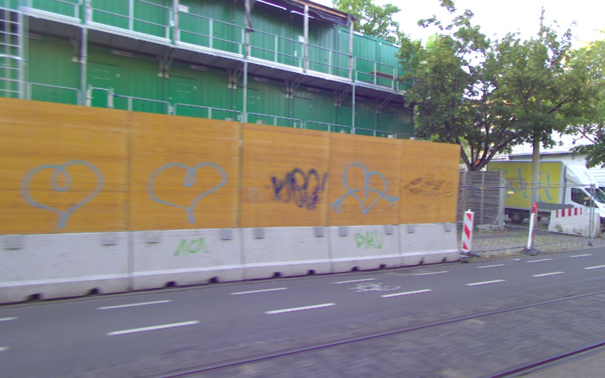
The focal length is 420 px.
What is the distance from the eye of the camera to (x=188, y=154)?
799 cm

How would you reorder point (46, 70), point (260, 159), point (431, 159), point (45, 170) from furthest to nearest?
point (46, 70)
point (431, 159)
point (260, 159)
point (45, 170)

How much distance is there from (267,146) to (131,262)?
10.7 feet

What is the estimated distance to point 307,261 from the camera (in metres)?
9.01

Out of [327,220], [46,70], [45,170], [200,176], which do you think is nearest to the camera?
[45,170]

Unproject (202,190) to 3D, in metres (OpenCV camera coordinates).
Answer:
(-1.89, 0.04, 8.16)

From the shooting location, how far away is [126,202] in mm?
7566

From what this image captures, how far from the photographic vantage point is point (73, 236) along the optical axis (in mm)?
7152

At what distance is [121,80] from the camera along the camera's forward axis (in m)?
13.9

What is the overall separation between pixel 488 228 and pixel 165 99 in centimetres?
1334

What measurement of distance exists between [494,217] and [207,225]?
1385cm

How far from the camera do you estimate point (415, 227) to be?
10571 millimetres

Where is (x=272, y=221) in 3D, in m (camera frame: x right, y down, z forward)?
(-0.60, 0.65, 8.81)

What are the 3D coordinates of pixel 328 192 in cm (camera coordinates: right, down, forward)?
(59, 7, 939)

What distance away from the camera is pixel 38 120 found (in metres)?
6.91

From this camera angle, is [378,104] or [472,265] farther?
[378,104]

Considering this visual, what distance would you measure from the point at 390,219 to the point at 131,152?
233 inches

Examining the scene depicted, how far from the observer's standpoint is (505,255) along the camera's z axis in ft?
38.5

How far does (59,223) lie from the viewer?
708 centimetres

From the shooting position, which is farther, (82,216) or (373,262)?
(373,262)

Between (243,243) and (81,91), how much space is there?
7258mm

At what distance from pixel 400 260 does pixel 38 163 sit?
7591 mm

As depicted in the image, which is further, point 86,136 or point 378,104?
point 378,104
